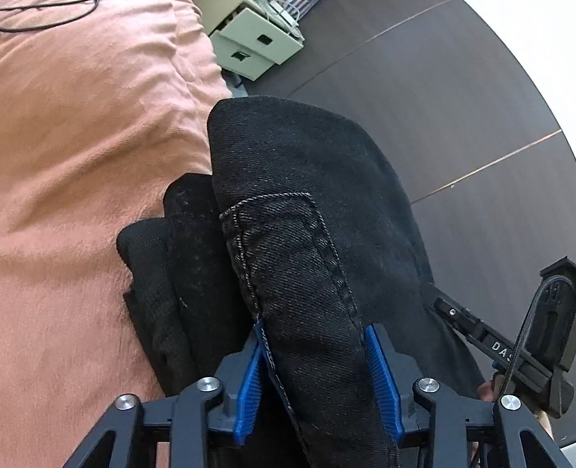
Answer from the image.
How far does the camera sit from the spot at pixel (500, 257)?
That's 81.8 cm.
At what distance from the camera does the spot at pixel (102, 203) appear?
It's 17.1 cm away.
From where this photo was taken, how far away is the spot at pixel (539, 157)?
Around 68.2 cm.
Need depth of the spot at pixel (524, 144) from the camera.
71.1 cm.
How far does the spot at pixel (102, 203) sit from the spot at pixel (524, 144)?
I'd say 113.9 cm.
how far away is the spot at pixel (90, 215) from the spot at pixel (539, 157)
That's roughly 116.7 cm.
